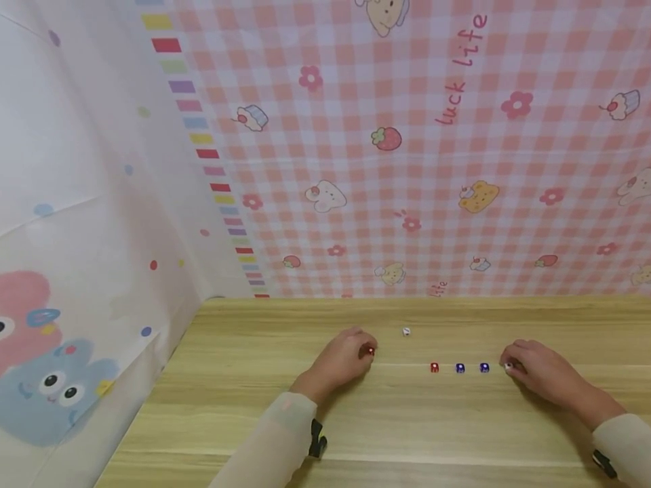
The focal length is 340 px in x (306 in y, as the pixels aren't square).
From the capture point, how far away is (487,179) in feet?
1.701

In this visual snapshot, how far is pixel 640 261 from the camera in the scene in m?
0.581

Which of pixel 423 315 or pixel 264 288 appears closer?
pixel 423 315

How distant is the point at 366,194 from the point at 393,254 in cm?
16.9

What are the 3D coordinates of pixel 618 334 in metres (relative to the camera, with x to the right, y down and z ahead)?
(0.558, 0.192, 0.580)

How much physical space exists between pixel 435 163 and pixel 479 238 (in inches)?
7.59

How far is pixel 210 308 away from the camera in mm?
822

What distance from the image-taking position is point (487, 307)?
0.690m

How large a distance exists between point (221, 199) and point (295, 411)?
15.99 inches

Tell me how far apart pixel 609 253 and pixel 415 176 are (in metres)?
0.408

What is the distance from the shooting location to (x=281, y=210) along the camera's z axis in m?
0.630

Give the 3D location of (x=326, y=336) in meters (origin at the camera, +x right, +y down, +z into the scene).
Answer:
(0.004, 0.213, 0.709)

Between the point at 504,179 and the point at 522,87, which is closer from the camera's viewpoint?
the point at 522,87

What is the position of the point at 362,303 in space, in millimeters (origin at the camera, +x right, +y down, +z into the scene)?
(84, 151, 763)

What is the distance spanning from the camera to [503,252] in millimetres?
615

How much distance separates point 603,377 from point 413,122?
0.577 meters

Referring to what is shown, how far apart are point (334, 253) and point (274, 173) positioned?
0.211m

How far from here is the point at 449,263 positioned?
0.659 metres

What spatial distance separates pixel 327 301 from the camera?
0.788 meters

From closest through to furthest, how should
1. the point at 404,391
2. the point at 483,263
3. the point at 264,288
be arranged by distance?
the point at 404,391
the point at 483,263
the point at 264,288

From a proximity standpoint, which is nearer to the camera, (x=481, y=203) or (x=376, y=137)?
(x=376, y=137)

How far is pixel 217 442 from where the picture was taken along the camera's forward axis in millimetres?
573

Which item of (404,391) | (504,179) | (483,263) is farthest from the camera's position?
(483,263)
